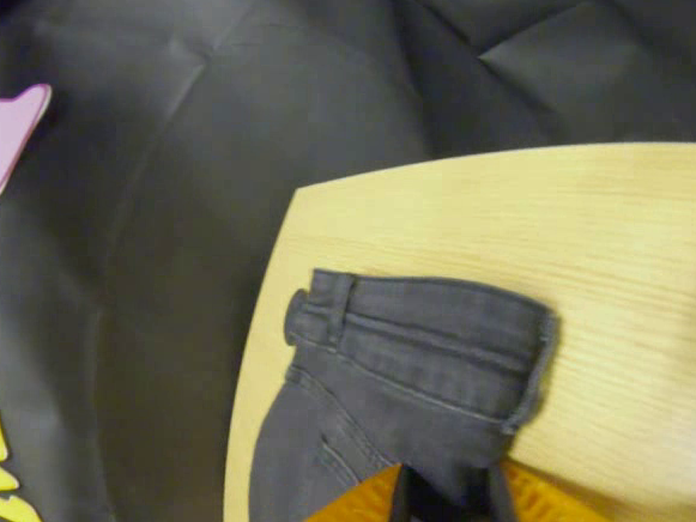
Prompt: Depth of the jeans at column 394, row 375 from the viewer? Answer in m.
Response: About 0.167 metres

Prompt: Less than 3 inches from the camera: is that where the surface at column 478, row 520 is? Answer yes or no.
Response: No

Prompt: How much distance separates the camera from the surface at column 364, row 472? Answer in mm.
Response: About 155 millimetres

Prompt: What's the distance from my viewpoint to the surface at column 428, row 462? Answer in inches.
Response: About 5.1 inches

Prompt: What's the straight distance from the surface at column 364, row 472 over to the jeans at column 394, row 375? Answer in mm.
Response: About 56 millimetres

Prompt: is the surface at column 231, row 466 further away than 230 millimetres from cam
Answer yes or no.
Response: Yes

